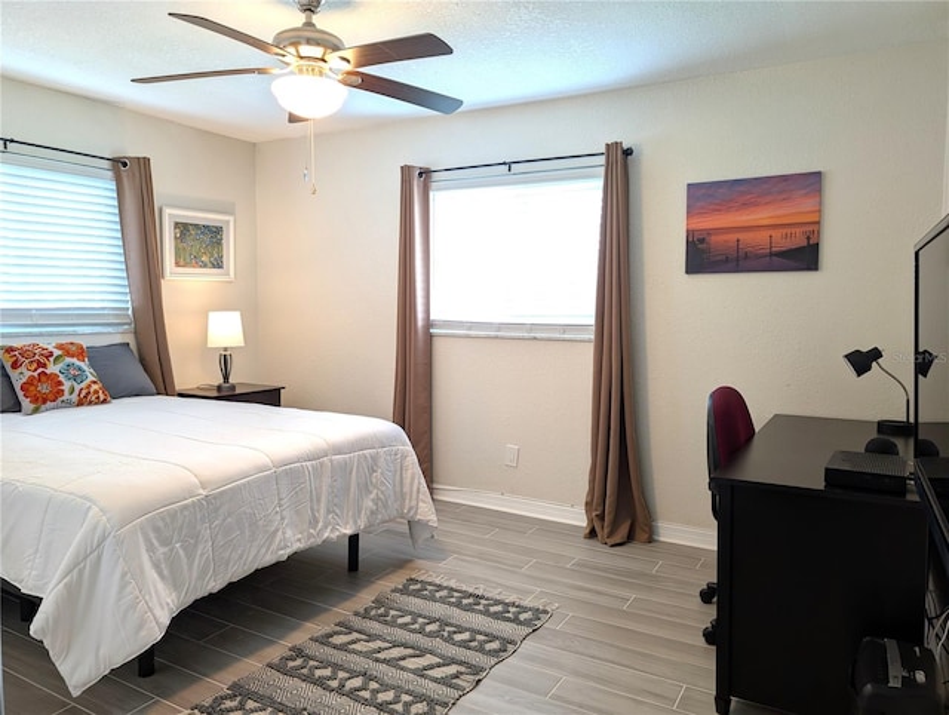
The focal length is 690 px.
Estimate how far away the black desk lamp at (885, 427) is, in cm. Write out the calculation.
Edge pixels: (864, 349), (904, 437)
Actual size ≈ 40.5 cm
Size in pixels = sqrt((904 - 864)^2 + (437 - 349)^2) = 97 px
Depth = focal length * actual size / size in pixels = 690 * 40.5 / 97 = 288.1 cm
